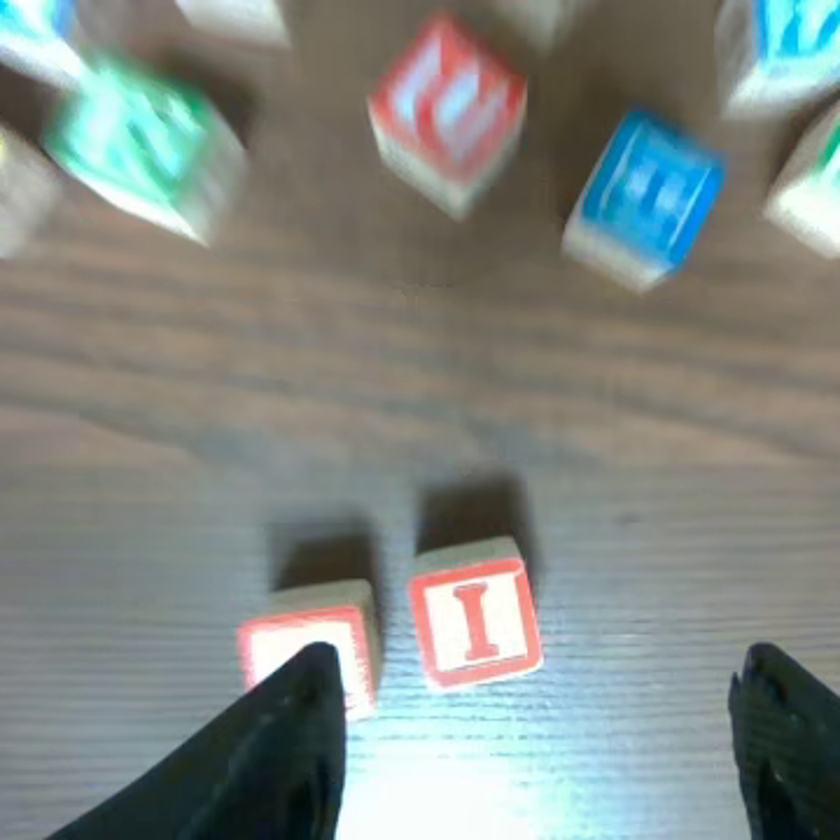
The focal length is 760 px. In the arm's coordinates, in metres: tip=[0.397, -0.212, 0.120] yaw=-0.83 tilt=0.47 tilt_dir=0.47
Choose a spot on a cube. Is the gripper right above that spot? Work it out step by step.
Cube: pixel (467, 586)
Going straight down, the gripper lands at: (470, 534)
Error right in the image ≈ -0.002 m
Error up in the image ≈ -0.009 m
Image right, in the arm's axes = (cos(yaw), sin(yaw)) = (cos(-0.83), sin(-0.83)) = (0.675, -0.738)
Image up, in the arm's axes = (-sin(yaw), cos(yaw)) = (0.738, 0.675)
Move = error right × image right + error up × image up = -0.002 × (0.675, -0.738) + (-0.009) × (0.738, 0.675) = (-0.008, -0.005) m
Goal = tip + move = (0.397, -0.212) + (-0.008, -0.005) = (0.389, -0.217) m
Distance to move = √((-0.008)² + (-0.005)²) = 0.009 m
Lined up (within 0.02 m)? 0.009 < 0.02, so yes
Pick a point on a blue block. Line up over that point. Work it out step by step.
Blue block: pixel (659, 178)
Going straight down, the gripper lands at: (470, 534)
Error right in the image ≈ 0.047 m
Error up in the image ≈ 0.097 m
Image right, in the arm's axes = (cos(yaw), sin(yaw)) = (cos(-0.83), sin(-0.83)) = (0.675, -0.738)
Image up, in the arm's axes = (-sin(yaw), cos(yaw)) = (0.738, 0.675)
Move = error right × image right + error up × image up = 0.047 × (0.675, -0.738) + 0.097 × (0.738, 0.675) = (0.103, 0.031) m
Goal = tip + move = (0.397, -0.212) + (0.103, 0.031) = (0.500, -0.181) m
Distance to move = √(0.103² + 0.031²) = 0.108 m
Lined up already (within 0.02 m)? 0.108 ≥ 0.02, so no
